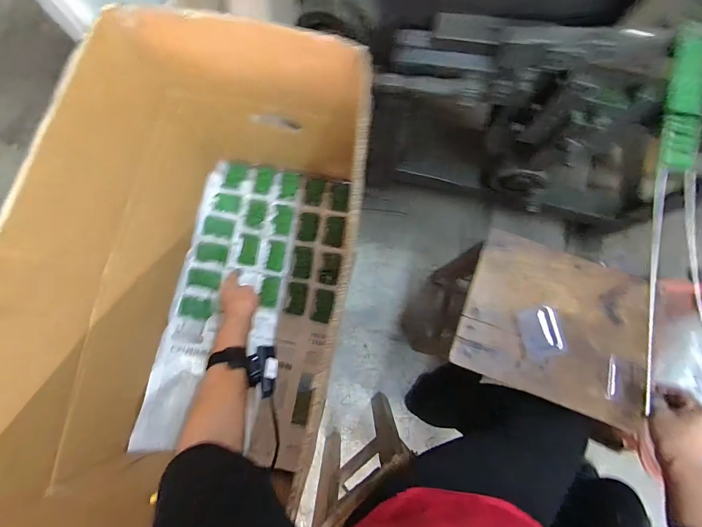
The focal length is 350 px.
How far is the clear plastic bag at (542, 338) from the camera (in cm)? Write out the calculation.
Edges: (528, 309), (543, 363)
Physical size ~ 9.6 cm
Apparent size = sqrt((543 - 528)**2 + (363 - 309)**2) = 56 px
Distance from the camera = focal length * physical size / apparent size = 350 * 9.6 / 56 = 60.0 cm
